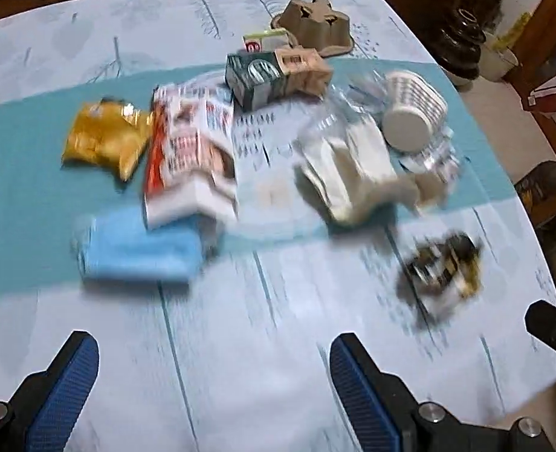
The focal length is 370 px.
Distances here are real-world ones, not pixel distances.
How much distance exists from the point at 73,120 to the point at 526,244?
0.55 meters

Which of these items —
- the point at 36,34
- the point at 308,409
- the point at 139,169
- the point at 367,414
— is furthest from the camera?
the point at 36,34

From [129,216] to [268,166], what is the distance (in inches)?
5.79

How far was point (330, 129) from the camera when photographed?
1.224ft

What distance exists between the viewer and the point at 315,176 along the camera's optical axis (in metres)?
0.35

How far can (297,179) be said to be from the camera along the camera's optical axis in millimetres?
363

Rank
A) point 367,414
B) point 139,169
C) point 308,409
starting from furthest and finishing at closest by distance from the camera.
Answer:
point 139,169 → point 308,409 → point 367,414

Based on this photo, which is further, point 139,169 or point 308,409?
point 139,169

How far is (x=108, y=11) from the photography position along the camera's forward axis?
0.44 m

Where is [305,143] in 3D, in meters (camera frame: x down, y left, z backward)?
(-0.084, -0.029, -0.372)

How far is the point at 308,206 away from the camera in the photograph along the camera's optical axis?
0.35 meters

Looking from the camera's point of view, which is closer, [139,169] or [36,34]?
[139,169]

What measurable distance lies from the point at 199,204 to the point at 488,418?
1.122 feet

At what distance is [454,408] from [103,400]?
30.6 cm

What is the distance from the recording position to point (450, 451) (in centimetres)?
6.7

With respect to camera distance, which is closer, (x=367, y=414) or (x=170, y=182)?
(x=367, y=414)

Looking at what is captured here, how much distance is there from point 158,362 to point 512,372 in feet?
1.16

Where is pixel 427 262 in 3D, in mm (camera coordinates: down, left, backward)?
(31, -134, -313)

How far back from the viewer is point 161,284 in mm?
291

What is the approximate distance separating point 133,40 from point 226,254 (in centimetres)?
31.4

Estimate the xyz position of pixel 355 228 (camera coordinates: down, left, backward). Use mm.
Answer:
(2, -74, -352)

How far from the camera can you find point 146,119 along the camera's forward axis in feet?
1.09

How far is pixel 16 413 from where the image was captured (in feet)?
0.21
